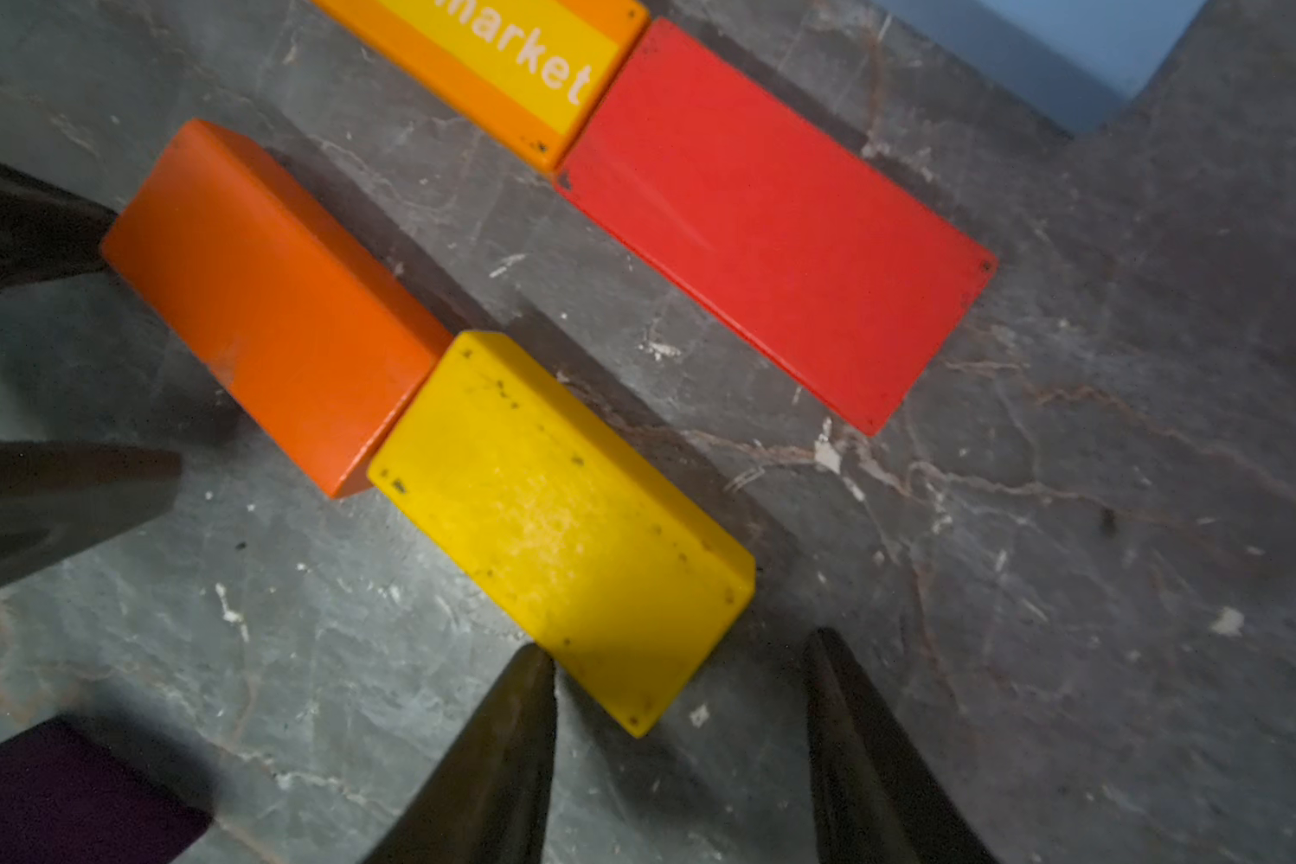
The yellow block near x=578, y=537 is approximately thirty-one millimetres in width.
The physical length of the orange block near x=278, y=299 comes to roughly fifty-nine millimetres.
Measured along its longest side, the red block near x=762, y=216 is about fifty-nine millimetres.
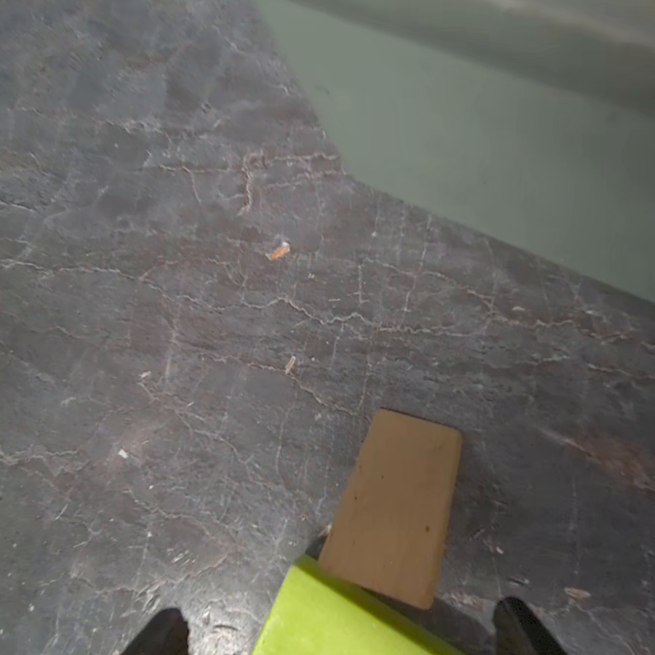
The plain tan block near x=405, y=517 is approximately thirty-one millimetres in width.
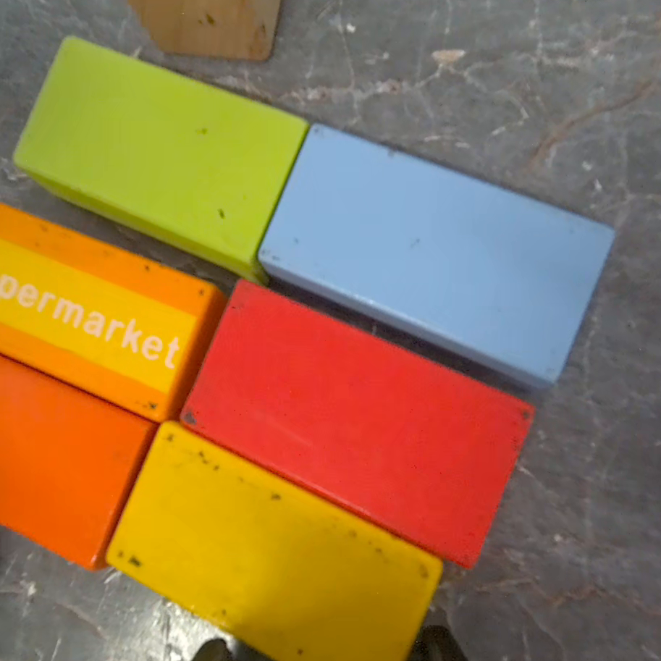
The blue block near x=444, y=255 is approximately twenty-nine millimetres in width.
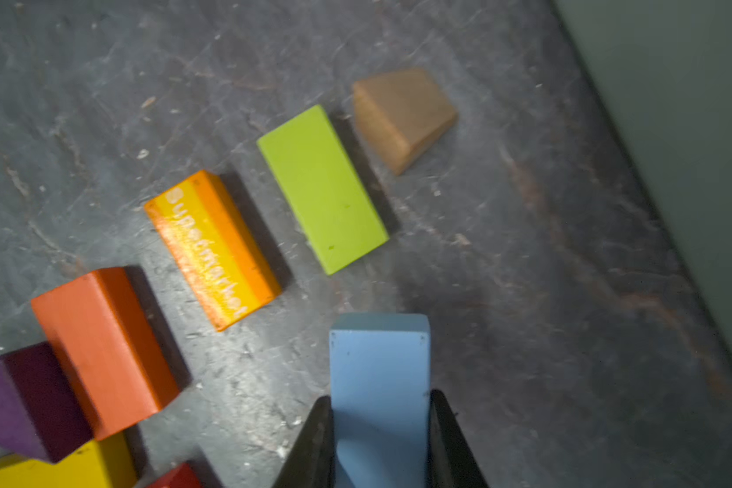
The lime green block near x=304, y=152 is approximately thirty millimetres in width.
